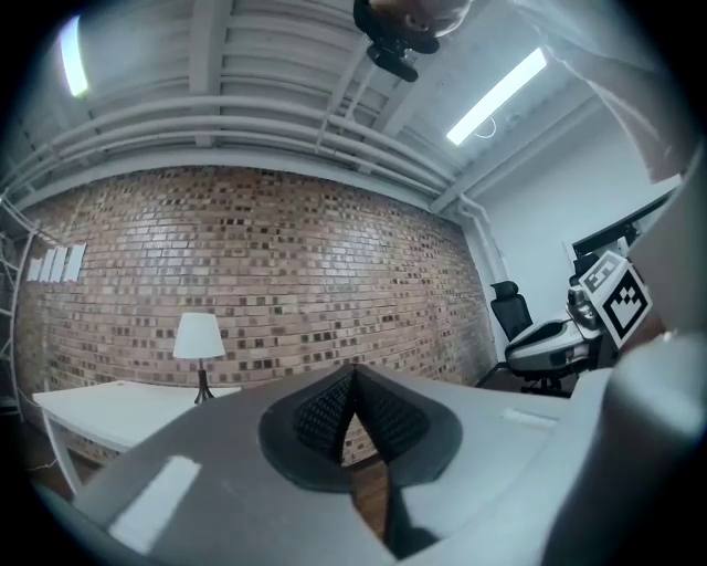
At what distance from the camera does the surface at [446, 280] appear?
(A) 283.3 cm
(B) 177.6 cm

B

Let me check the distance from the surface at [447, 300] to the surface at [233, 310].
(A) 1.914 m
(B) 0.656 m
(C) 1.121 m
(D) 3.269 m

A

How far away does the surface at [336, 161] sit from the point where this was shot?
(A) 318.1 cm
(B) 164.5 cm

B

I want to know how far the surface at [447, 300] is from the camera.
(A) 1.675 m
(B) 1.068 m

A

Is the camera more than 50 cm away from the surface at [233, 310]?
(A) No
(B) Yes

B

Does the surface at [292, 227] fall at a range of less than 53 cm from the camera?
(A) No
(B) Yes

A

